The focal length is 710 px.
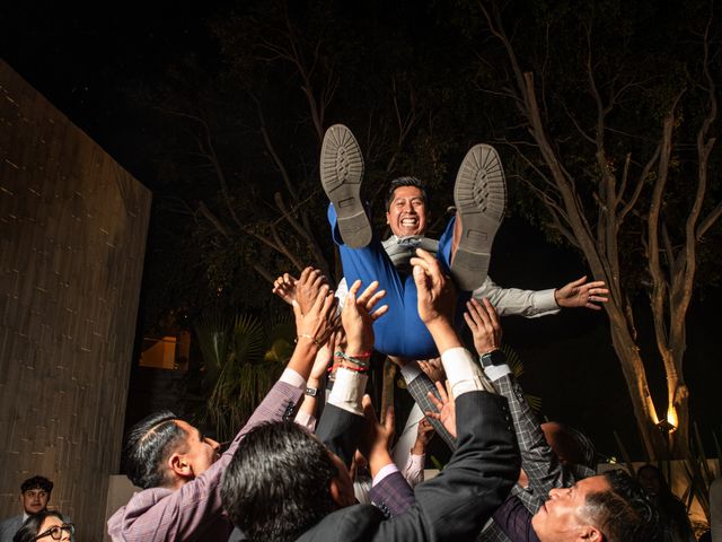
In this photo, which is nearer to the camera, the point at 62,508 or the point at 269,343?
the point at 62,508

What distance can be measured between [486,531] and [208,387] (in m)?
6.10

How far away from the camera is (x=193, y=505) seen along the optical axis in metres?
1.65

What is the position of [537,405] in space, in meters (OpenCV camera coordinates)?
(2.00, 1.53, 8.10)

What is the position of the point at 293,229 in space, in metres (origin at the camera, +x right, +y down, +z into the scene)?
(-0.83, -0.51, 8.80)

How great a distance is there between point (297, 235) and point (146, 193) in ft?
9.88

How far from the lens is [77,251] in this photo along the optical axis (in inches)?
191

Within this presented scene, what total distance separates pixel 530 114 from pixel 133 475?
6.26 meters

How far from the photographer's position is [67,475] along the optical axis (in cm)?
471

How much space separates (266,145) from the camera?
8.88m

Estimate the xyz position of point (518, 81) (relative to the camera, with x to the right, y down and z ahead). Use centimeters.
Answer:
(161, -193, 730)

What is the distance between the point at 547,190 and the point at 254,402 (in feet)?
12.9

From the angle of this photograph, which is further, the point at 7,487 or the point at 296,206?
the point at 296,206

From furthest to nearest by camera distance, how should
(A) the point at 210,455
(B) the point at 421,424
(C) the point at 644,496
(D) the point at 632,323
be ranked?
(D) the point at 632,323 → (B) the point at 421,424 → (A) the point at 210,455 → (C) the point at 644,496

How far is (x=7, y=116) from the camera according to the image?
13.3 ft

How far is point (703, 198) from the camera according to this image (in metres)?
6.96

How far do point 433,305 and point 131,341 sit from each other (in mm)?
4722

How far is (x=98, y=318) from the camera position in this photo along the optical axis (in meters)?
5.19

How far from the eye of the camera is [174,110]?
898cm

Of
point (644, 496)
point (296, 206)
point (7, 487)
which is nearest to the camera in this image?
point (644, 496)

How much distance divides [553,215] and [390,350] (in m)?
5.63

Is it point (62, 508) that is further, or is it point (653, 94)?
point (653, 94)

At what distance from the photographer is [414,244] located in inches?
120
